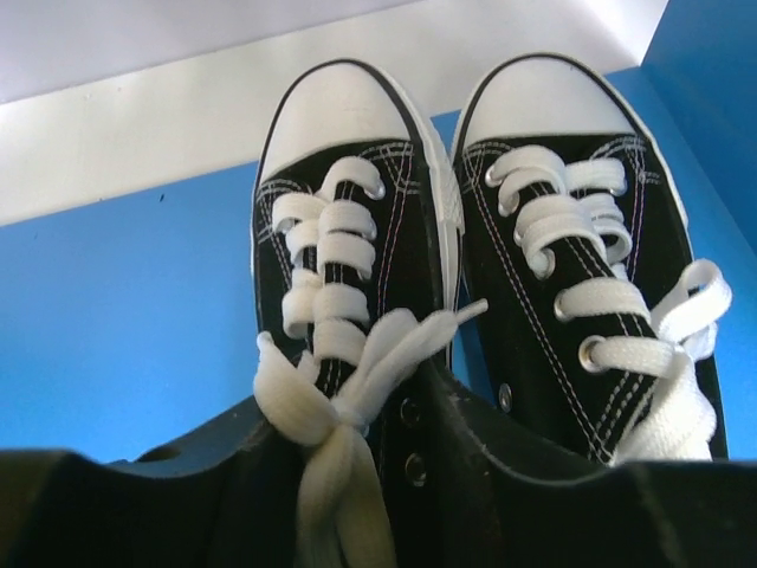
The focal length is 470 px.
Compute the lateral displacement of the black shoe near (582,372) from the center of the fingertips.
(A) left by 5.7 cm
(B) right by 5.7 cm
B
